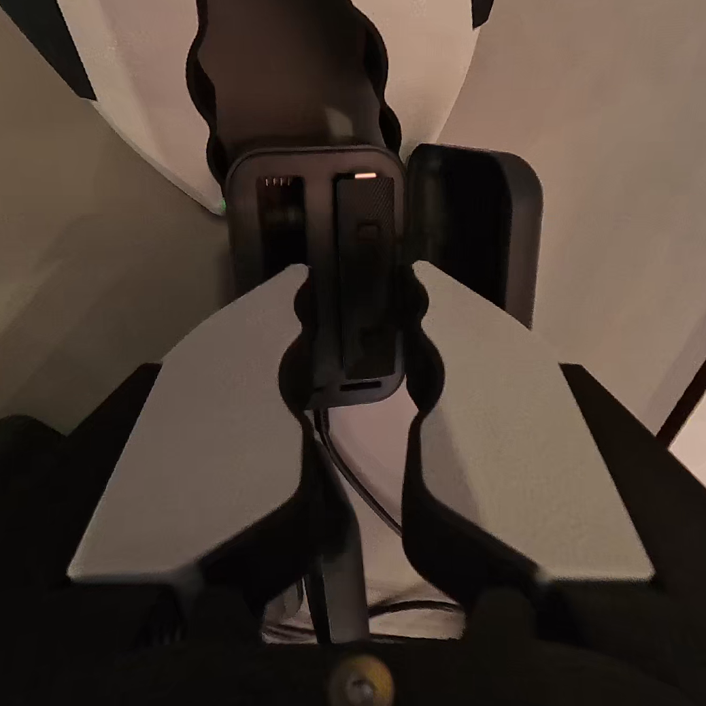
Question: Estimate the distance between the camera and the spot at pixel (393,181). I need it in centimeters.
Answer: 13.4 centimeters

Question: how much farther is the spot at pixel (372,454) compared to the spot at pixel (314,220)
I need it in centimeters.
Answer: 9.9 centimeters

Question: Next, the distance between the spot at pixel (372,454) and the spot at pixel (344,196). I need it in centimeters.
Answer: 13.2 centimeters

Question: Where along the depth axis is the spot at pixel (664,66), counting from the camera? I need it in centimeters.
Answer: 18.6 centimeters

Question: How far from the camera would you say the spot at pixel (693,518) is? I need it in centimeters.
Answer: 7.1 centimeters

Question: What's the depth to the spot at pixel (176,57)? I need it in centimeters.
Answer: 11.5 centimeters

